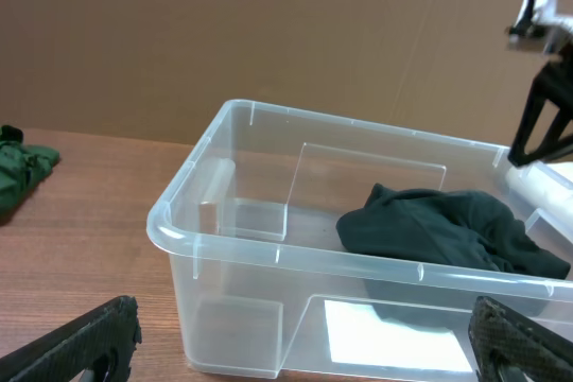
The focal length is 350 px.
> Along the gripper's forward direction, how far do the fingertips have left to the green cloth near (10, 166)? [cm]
approx. 28.1 centimeters
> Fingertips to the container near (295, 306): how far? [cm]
approx. 12.8 centimeters
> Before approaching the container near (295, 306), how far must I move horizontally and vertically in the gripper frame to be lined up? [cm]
left: 0.7 centimeters and down: 8.8 centimeters
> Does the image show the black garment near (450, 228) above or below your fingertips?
above
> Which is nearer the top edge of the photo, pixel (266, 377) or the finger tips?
the finger tips
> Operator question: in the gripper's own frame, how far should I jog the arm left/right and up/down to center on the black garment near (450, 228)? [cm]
right: 15.2 centimeters and down: 12.4 centimeters
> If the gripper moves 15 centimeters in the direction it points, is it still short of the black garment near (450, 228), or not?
yes
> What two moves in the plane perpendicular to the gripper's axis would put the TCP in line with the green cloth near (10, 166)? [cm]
left: 33.1 centimeters and down: 6.9 centimeters
